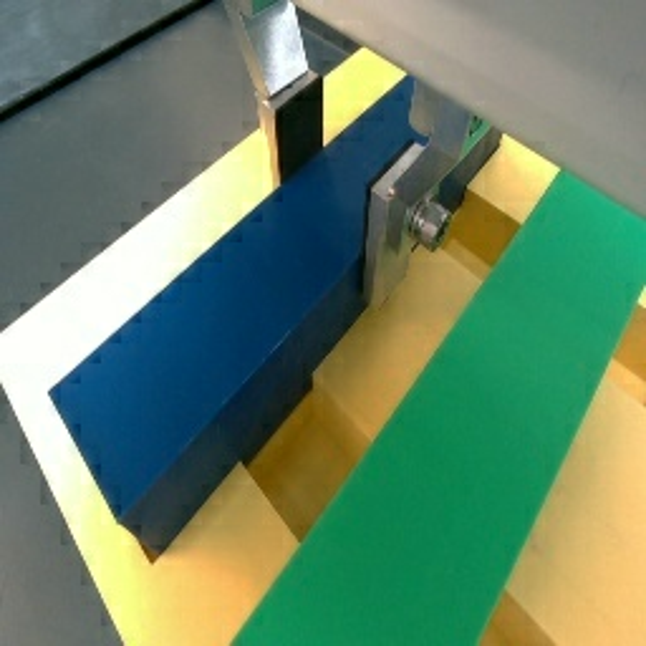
Q1. Compute the depth of the point at (x=589, y=220) in camera coordinates.
A1. 0.133m

Q2. Which one is deeper in the image, the point at (x=102, y=513) or the point at (x=114, y=119)?
A2. the point at (x=114, y=119)

Q3. Camera distance of the point at (x=455, y=286)?
A3. 0.156m

Q4. From the camera's viewpoint, is the point at (x=584, y=352) closer in than the point at (x=263, y=56)? (Y/N)
A4. Y

Q5. how far is the point at (x=584, y=352) from the point at (x=336, y=319) in real life
A5. 0.077m

